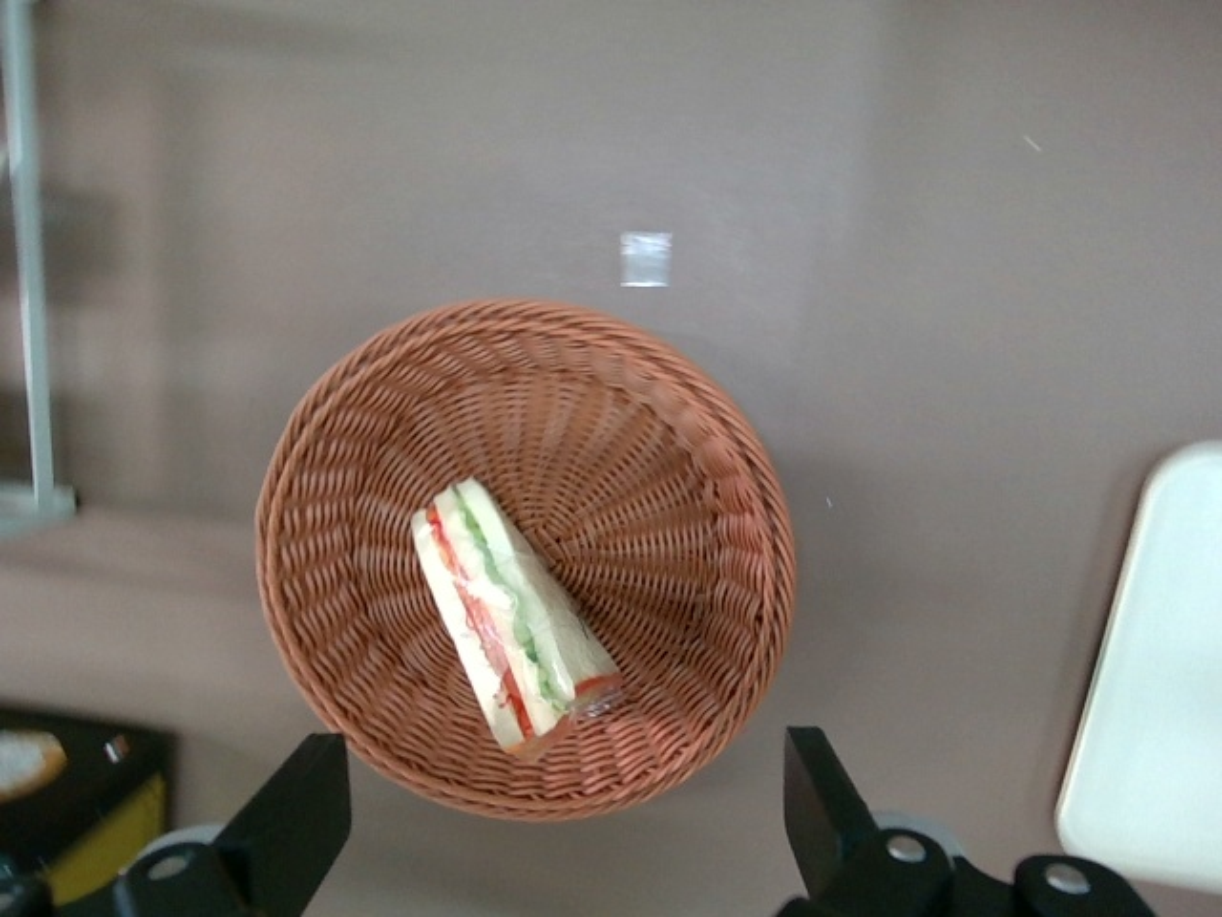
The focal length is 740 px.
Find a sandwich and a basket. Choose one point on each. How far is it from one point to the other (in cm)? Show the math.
Sandwich: pixel (508, 623), depth ≈ 36.5 cm
Basket: pixel (736, 537), depth ≈ 41.6 cm
Gap in the image plane ≈ 12.6 cm
Depth gap = 41.6 - 36.5 = 5.1 cm
Distance = √(gap in the image plane² + depth gap²) = √(12.6² + 5.1²) = 13.6 cm
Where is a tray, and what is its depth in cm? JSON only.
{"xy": [1146, 669], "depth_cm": 44.3}
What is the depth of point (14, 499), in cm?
46.1
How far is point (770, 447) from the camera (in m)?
0.440
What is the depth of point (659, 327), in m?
0.432
